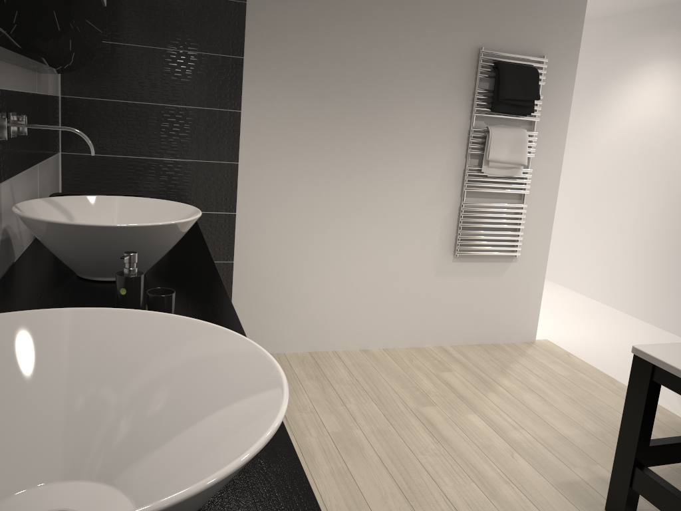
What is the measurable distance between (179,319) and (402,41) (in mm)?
2811

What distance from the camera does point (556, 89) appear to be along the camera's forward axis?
3765 millimetres

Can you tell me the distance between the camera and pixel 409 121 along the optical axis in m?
3.50

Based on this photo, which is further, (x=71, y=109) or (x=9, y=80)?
(x=71, y=109)

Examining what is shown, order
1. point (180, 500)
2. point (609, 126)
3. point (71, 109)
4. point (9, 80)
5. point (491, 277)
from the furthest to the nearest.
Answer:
1. point (609, 126)
2. point (491, 277)
3. point (71, 109)
4. point (9, 80)
5. point (180, 500)

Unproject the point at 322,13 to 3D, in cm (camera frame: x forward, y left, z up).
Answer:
(322, 10, 121)

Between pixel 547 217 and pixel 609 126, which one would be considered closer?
pixel 547 217

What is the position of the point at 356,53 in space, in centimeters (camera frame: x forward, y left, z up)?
(332, -9, 103)

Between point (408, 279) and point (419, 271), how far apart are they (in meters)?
0.09

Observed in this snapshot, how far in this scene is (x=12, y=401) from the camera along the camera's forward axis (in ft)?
2.77

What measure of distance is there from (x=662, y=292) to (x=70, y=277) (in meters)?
4.44

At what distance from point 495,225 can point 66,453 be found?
328cm

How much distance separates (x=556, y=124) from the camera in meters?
3.82

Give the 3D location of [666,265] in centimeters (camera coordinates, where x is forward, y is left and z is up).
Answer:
(465, -257, -23)

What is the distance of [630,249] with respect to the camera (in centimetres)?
500

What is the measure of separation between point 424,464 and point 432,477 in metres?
0.10

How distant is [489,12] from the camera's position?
3518 mm

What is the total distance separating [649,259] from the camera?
4810 millimetres

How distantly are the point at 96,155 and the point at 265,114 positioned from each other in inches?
35.6

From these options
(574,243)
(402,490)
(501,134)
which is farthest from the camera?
(574,243)

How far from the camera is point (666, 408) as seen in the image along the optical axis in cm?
326

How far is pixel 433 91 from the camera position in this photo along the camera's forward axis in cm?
351

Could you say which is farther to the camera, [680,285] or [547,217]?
[680,285]
